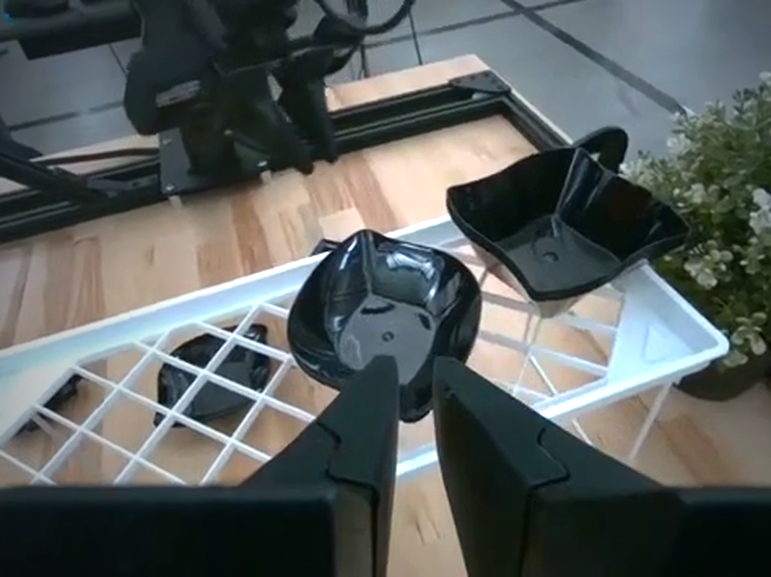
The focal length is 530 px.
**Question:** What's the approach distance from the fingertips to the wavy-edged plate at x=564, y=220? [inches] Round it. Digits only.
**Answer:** 7

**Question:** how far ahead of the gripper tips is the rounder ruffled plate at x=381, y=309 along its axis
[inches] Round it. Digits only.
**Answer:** 5

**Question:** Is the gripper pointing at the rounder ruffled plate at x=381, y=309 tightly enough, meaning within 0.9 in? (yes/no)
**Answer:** no

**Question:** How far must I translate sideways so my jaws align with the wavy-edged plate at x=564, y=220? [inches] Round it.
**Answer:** 4 to the right

